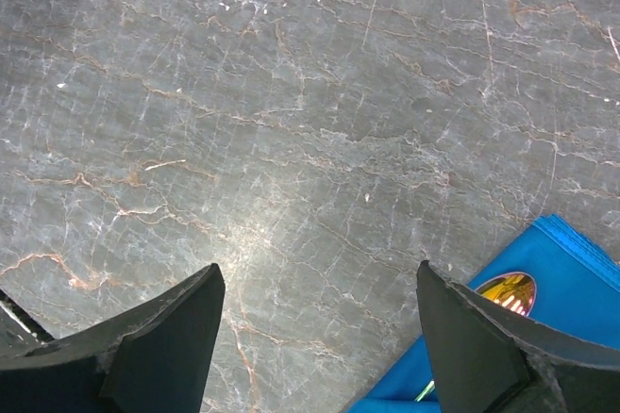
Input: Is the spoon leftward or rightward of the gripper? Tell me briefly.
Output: From what I can see, right.
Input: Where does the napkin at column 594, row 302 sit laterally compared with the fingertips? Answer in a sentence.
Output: That's 6.3 inches right.
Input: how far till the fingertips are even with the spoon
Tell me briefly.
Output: Roughly 1.7 inches ahead of the tips.
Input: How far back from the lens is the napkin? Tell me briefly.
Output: Close to 9.4 inches.
